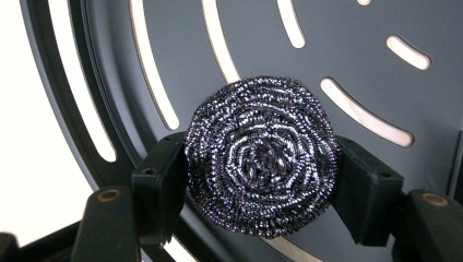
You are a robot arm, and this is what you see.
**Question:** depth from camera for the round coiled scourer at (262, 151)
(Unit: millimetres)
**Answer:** I'd say 70 millimetres.

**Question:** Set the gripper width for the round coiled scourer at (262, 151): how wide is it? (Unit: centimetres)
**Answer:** Just about 4.8 centimetres.

